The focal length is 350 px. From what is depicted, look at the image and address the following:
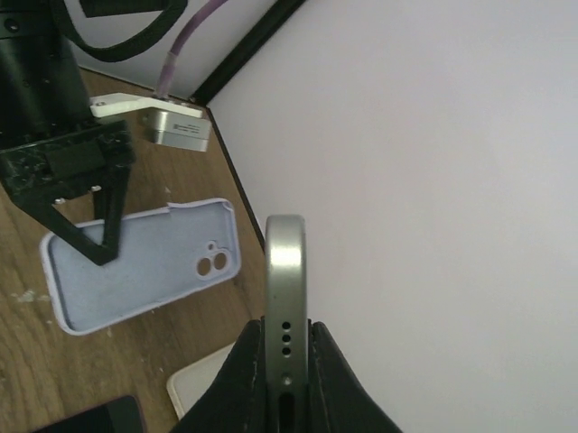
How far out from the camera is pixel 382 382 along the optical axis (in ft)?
1.831

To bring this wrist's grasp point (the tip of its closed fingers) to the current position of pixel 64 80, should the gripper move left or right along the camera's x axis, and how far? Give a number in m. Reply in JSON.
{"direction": "left", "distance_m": 0.124}

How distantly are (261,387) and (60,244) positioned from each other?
223 millimetres

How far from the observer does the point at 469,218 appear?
48.1 centimetres

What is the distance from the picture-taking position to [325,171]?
61.5cm

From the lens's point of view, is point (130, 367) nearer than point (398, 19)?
Yes

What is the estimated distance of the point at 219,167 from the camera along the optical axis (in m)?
0.678

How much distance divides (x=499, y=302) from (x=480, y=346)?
0.068m

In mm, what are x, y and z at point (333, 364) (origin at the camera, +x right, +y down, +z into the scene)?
(9, 28, 67)

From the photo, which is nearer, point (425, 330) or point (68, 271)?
point (68, 271)

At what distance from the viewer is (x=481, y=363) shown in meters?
0.474

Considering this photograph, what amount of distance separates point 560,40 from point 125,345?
0.618m

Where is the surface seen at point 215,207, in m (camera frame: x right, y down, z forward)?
(-0.069, -0.009, 0.337)

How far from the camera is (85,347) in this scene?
35.7 centimetres

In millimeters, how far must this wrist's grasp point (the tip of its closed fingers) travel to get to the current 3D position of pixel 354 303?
514

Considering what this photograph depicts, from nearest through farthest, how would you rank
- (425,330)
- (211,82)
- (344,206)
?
(425,330) → (344,206) → (211,82)

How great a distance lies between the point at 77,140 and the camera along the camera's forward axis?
188mm

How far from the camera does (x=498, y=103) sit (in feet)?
1.499

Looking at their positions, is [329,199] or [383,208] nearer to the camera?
[383,208]

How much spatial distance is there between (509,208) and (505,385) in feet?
0.763

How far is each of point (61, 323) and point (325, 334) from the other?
0.223 meters

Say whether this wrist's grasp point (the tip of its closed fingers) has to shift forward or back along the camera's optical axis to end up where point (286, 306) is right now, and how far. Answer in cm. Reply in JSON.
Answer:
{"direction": "back", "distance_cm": 2.2}

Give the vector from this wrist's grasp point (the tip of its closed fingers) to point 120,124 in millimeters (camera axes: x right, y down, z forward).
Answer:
(-97, -87, 105)

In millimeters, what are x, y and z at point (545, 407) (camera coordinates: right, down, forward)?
(320, 237, 433)

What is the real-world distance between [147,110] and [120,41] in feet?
1.524

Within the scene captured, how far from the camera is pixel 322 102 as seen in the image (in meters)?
0.617

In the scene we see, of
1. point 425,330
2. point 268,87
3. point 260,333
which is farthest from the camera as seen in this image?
point 268,87
